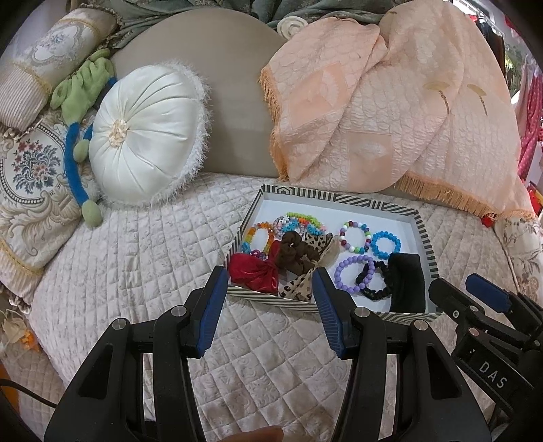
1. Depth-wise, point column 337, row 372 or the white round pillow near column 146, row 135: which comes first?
point column 337, row 372
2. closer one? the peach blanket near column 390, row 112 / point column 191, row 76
the peach blanket near column 390, row 112
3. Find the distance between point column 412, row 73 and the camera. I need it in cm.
30.7 centimeters
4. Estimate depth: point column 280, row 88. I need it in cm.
39.3 centimeters
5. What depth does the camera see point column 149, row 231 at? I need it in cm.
38.7 centimeters
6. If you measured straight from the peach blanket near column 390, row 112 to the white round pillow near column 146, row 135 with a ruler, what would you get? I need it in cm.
51.9 centimeters
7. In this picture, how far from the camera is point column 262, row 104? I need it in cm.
43.3 centimeters
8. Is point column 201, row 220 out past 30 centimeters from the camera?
yep
